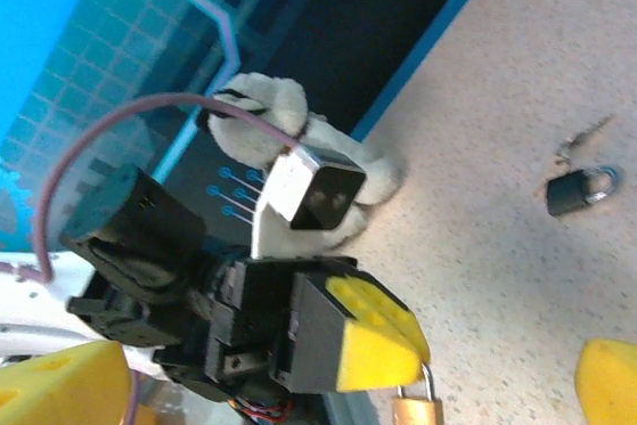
To center the gripper on the brass padlock near x=417, y=422, go left or right? Right for the brass padlock near x=417, y=422.
What lateral offset do the fingertips have to make up to be aligned with the plush toy near x=269, y=103? [cm] Roughly 8.6cm to the left.
Is the black padlock near x=576, y=191 found on the right side of the jaws from the camera's view? Yes
